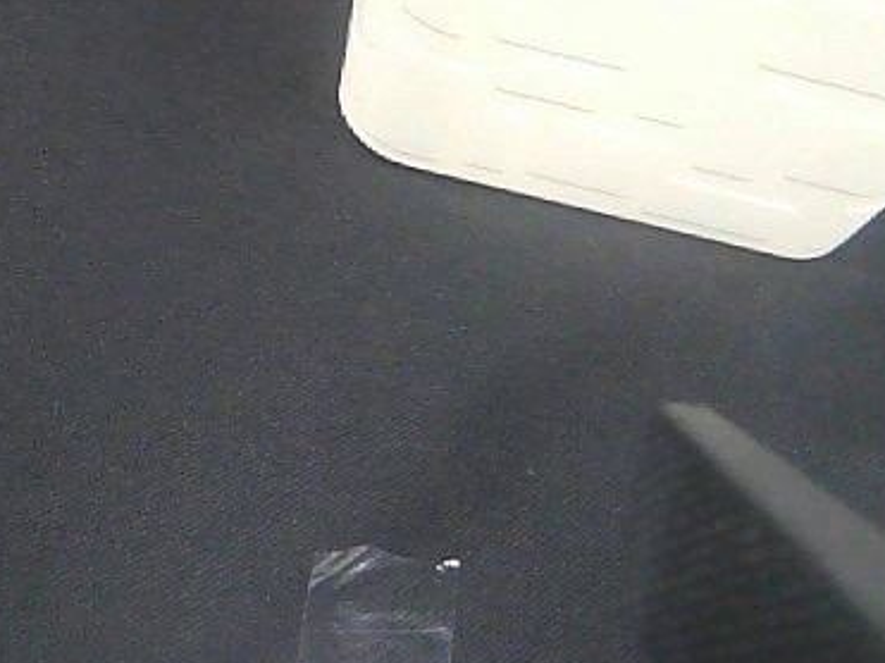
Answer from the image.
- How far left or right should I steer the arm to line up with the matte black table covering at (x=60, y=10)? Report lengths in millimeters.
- Left: 87 mm.
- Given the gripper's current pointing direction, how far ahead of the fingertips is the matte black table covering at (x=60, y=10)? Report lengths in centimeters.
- About 37.2 cm.
